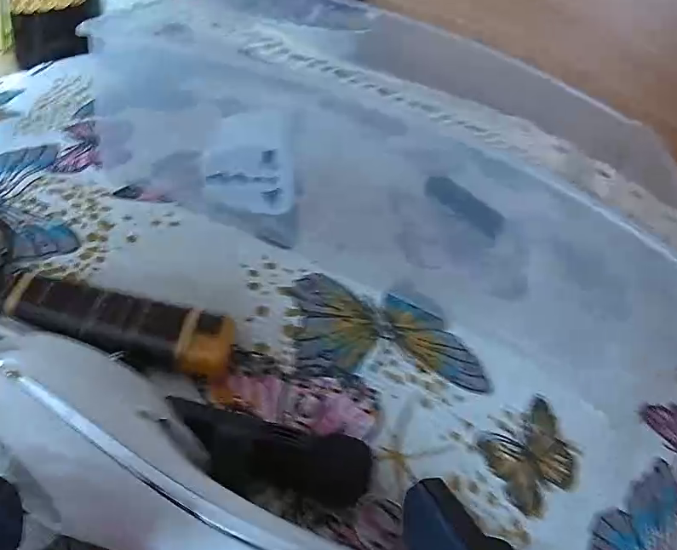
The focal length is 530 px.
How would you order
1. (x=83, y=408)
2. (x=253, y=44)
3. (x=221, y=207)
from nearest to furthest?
(x=83, y=408)
(x=221, y=207)
(x=253, y=44)

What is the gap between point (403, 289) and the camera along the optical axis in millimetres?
202

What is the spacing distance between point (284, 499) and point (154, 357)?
5.6 centimetres

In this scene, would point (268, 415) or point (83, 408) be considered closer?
point (83, 408)

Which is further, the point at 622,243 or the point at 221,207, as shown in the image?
the point at 221,207

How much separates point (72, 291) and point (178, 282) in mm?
39

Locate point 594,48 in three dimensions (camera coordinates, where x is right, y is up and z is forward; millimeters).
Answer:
(209, 179, 352)

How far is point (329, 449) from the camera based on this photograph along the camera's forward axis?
130 mm

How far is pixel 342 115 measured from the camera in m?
0.16

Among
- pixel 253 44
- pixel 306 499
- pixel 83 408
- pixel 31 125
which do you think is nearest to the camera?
pixel 83 408

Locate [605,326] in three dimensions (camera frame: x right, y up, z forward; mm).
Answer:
(98, -15, 173)

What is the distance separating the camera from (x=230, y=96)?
17.3 cm

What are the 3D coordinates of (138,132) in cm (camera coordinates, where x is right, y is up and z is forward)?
(-7.8, 6.0, 19.7)

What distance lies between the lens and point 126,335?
0.478 feet

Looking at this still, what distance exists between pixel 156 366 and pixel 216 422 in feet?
0.11

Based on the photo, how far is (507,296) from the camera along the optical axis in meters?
0.18

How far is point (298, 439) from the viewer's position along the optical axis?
132mm

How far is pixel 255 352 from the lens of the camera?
167mm

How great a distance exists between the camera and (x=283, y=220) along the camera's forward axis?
0.20m

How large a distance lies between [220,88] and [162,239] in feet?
0.20

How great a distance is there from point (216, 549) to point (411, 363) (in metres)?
0.10

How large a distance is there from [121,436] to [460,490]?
0.332 ft

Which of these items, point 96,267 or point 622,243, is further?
point 96,267
